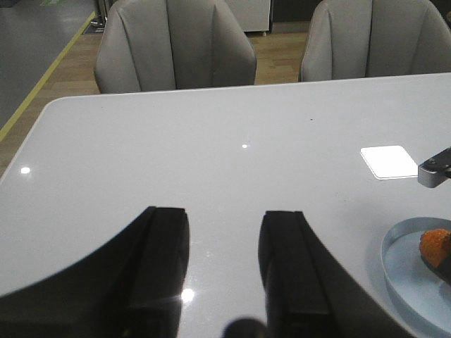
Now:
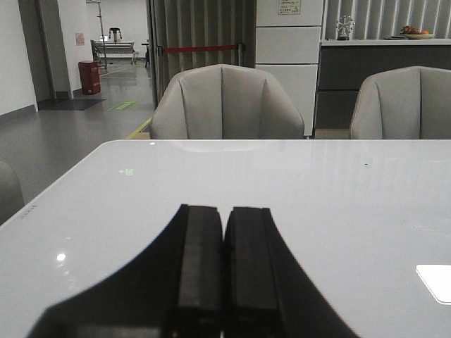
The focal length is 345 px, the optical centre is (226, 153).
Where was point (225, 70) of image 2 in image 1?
out of view
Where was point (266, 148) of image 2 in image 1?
[218, 100]
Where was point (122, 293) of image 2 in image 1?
on the gripper
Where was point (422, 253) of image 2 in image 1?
[347, 229]
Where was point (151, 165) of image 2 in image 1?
[103, 135]
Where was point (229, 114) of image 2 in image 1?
[178, 46]
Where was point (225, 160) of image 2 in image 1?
[178, 122]
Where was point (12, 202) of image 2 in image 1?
out of view
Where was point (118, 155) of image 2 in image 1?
[66, 120]
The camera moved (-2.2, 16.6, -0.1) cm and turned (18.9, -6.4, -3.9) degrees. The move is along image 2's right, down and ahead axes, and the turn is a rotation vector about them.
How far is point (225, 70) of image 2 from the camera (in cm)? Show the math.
Match in image 1: out of view, so can't triangulate
Depth by eye ≈ 119.2 cm
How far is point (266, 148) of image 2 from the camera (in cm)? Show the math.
Match in image 1: (218, 100)
Lens distortion: small
Corrected for the turn = (218, 100) rotated by (-18.9, 6.4, 3.9) degrees = (257, 216)
Parallax in y = 216 - 148 = 68 px
Pixels from centre = 216 - 153 = 63 px
Depth = (focal length × move down - pixels from centre × move ahead) / parallax = (345 × 16.6 - 63 × (-0.1)) / 68 = (5727 - (-6.3)) / 68 = 5733.3 / 68 = 84.3 cm
